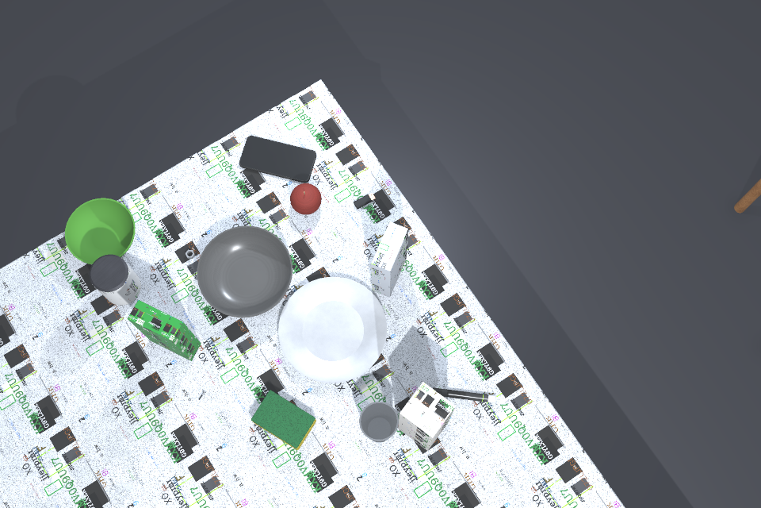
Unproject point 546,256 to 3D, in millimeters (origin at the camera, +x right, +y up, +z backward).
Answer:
(440, -7, -2622)

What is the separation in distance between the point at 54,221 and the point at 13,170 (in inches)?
7.65

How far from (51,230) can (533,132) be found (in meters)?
1.33

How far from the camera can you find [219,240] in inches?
77.33

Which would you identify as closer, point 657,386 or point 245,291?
point 245,291

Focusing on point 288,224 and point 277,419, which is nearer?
point 277,419

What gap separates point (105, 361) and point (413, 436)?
617 millimetres

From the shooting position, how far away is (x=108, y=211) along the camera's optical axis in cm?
200.3

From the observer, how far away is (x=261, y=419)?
185.6cm

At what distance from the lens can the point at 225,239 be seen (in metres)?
1.97

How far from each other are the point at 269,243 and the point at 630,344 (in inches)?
42.12

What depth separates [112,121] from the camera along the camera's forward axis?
9.000 ft

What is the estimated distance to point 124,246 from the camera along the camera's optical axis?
1.99m

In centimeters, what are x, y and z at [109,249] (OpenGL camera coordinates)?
(-54.4, 0.9, -199.1)

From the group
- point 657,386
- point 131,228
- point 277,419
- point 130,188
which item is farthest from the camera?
point 130,188

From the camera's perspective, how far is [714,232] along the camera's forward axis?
8.660 feet

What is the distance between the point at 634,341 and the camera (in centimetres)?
255.3
